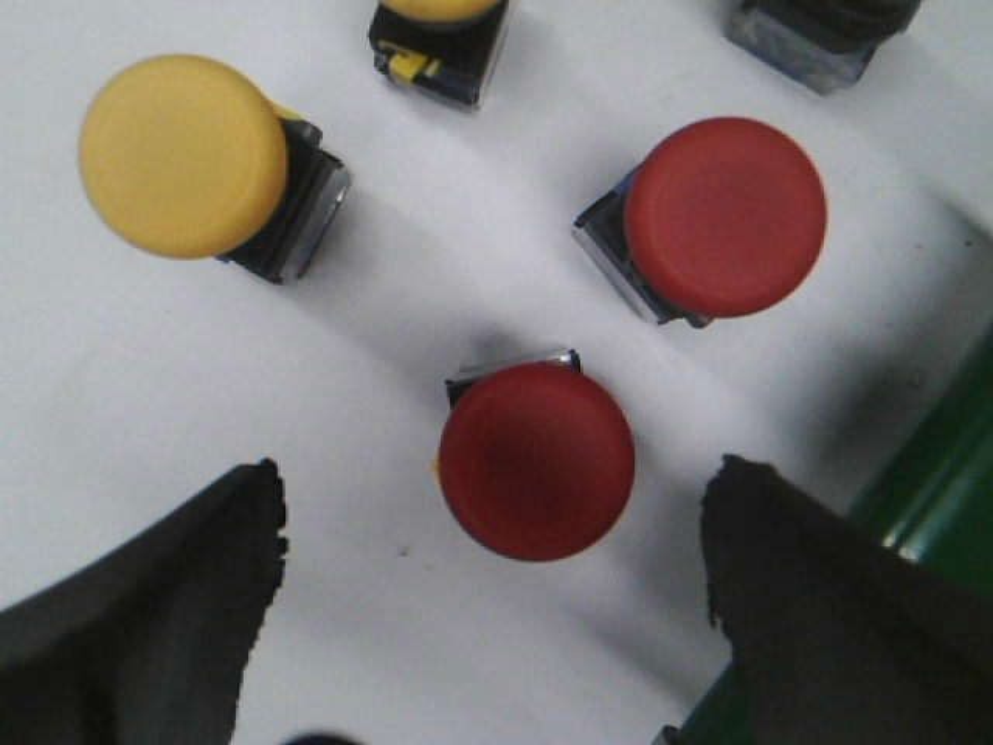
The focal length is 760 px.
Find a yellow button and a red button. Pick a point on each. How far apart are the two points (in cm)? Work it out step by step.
Yellow button: at (180, 140), depth ≈ 14.2 cm
Red button: at (536, 453), depth ≈ 14.6 cm
Offset across the image ≈ 8.9 cm
Depth offset = 14.6 − 14.2 = 0.4 cm
Distance = √(offset across the image² + depth offset²) = √(8.9² + 0.4²) = 8.9 cm
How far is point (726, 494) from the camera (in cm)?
11.8
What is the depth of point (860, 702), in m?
0.078
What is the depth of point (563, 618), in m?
0.223
